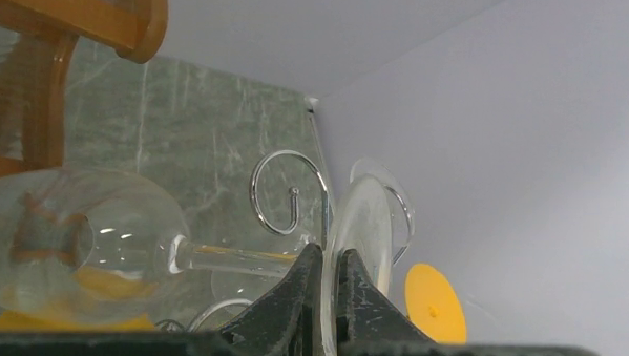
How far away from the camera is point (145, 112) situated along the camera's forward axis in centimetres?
61.3

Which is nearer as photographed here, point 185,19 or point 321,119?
point 185,19

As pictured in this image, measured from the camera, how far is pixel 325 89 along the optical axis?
2.971 ft

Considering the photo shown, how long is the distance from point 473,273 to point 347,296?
0.701 metres

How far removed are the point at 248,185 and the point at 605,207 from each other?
1.730ft

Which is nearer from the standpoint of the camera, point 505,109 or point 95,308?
point 95,308

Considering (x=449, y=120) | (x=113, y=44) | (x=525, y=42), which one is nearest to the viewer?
(x=113, y=44)

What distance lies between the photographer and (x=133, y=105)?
60.4 cm

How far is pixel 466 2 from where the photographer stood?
69.8cm

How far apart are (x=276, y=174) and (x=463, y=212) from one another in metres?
0.321

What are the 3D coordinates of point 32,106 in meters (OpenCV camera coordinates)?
(-0.202, -0.051, 0.346)

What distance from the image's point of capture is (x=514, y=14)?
704mm

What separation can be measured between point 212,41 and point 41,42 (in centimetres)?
32.9

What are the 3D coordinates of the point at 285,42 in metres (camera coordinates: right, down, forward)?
(-0.043, -0.206, 0.711)

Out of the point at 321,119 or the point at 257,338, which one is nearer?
the point at 257,338

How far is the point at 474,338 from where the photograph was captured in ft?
2.393

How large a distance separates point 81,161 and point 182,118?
162 mm

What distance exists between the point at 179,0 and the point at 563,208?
23.61 inches

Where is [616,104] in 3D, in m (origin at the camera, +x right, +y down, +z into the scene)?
(0.429, -0.105, 0.608)

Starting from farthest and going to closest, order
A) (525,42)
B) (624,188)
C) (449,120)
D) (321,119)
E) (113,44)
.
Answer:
(321,119) → (449,120) → (525,42) → (624,188) → (113,44)

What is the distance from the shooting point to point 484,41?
73.4 cm

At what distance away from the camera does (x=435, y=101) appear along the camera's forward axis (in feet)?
2.583

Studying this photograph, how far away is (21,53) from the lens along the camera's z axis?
0.362 m
